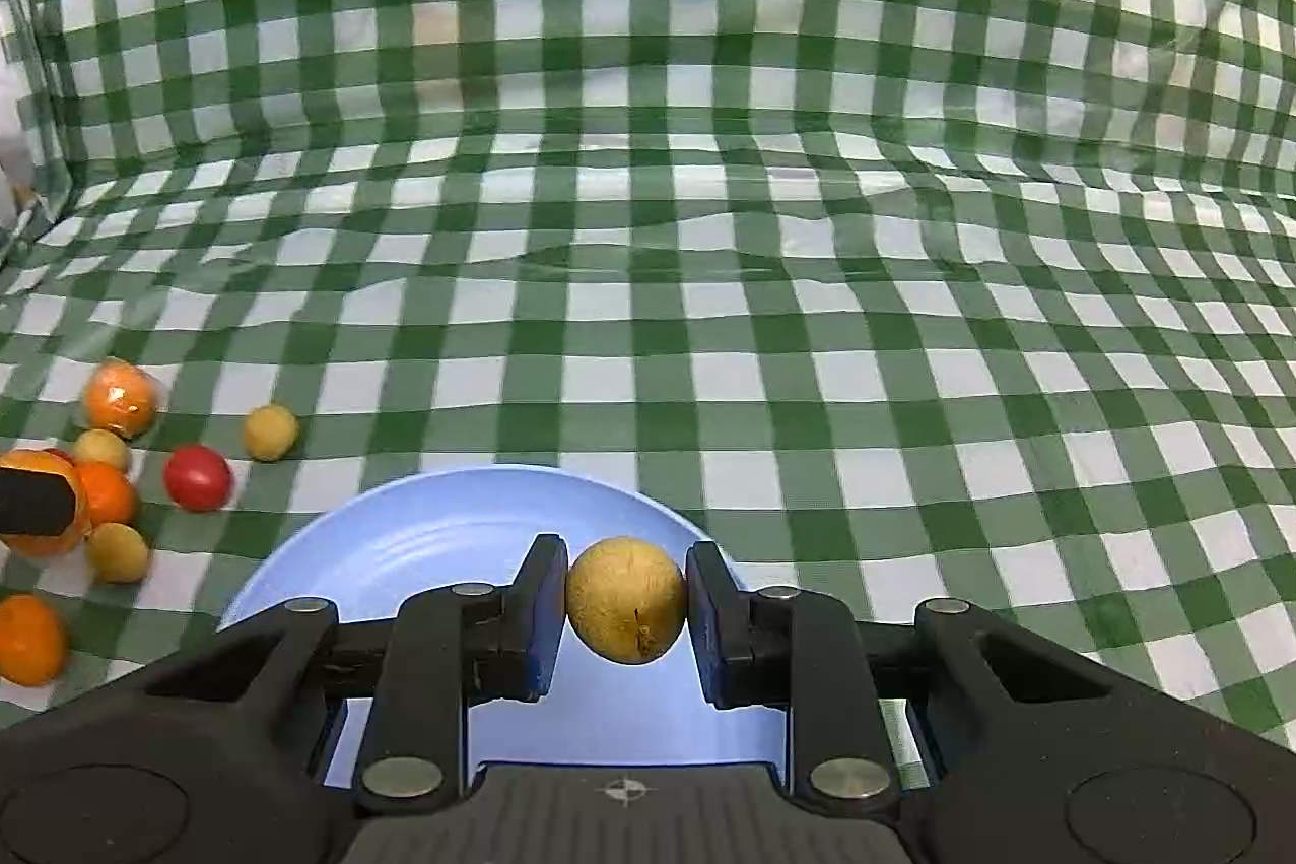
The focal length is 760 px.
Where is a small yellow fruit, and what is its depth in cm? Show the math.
Pixel: (625, 589)
Edge pixels: (625, 537), (625, 663)
Span in pixels = 663 − 537 = 126 px
True span ≈ 2.3 cm
Distance = focal length × true span ÷ span in pixels = 760 × 2.3 ÷ 126 = 13.9 cm
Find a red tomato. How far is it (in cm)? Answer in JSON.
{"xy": [197, 475], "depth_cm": 29.8}
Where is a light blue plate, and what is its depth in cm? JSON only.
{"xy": [411, 534], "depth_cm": 28.4}
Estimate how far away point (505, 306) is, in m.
0.40
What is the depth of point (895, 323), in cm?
38.8
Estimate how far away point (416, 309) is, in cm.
39.6
